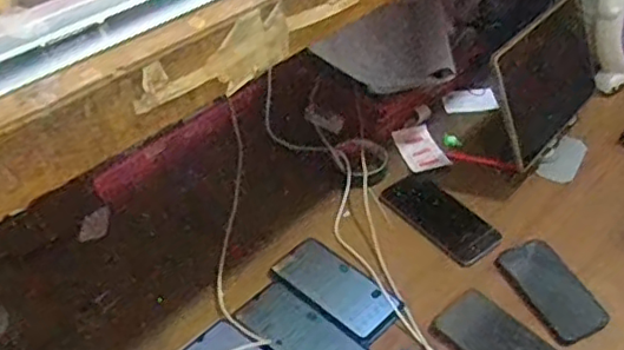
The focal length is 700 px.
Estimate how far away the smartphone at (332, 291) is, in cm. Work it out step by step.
Edges: (288, 252), (386, 325)
Actual size parallel to the image plane ≈ 14.8 cm
Size in pixels = √((386 - 288)² + (325 - 252)²) = 122 px
Distance = focal length · actual size / size in pixels = 700 · 14.8 / 122 = 84.9 cm
